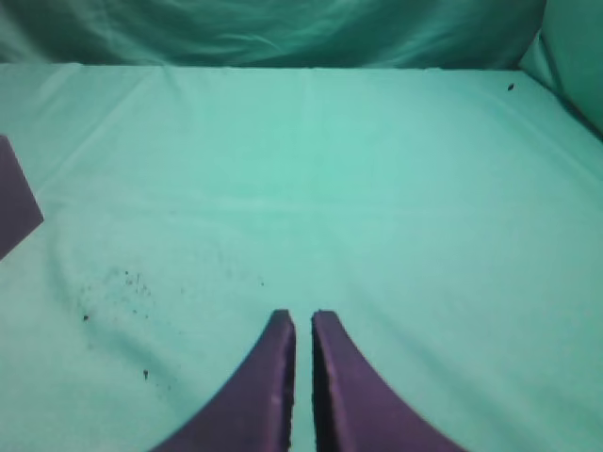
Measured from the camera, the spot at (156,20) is 68.0 centimeters away.
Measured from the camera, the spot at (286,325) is 10.4 centimeters away.
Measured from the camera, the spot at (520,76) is 61.1 centimeters away.
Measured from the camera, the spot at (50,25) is 70.8 centimeters away.
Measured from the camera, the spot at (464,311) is 29.5 centimeters away.
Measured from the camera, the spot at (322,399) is 9.0 centimeters away.
